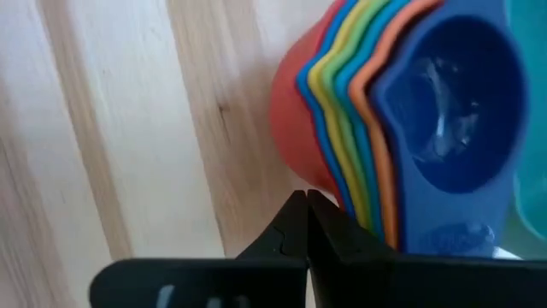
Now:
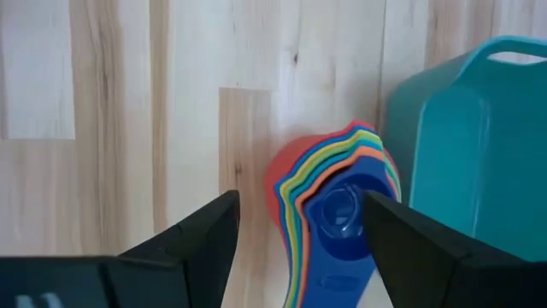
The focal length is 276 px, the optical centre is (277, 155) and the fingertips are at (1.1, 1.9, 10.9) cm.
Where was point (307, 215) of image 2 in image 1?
[381, 107]
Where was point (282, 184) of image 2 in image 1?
[310, 69]
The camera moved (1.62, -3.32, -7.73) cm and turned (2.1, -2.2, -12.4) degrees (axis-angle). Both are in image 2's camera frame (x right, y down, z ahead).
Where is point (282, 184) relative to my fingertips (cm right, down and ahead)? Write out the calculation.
In image 1: (310, 69)
Lens distortion: small
Without the rotation = (310, 69) rotated by (-2.1, 2.2, 12.4) degrees = (337, 90)
Shift in y = 90 − 184 = -94 px
Pixels from centre = 90 − 155 = -65 px
Depth = (focal length × move down − pixels from centre × move ahead) ÷ shift = (276 × (-3.32) − (-65) × (-7.73)) ÷ (-94) = (-916.32 − 502.45) ÷ (-94) = -1418.77 ÷ (-94) = 15.1 cm
Right of the camera = (x − centre x) × depth ÷ focal length = (282 − 277) × 15.1 ÷ 276 = 0.3 cm
Down from the camera = (y − centre y) × depth ÷ focal length = (184 − 155) × 15.1 ÷ 276 = 1.6 cm
Offset = (right, down, depth) − fingertips = (0.3, 1.6, 15.1) − (1.1, 1.9, 10.9) = (-0.8, -0.3, 4.2) cm
Is that point where the fingertips would close? no
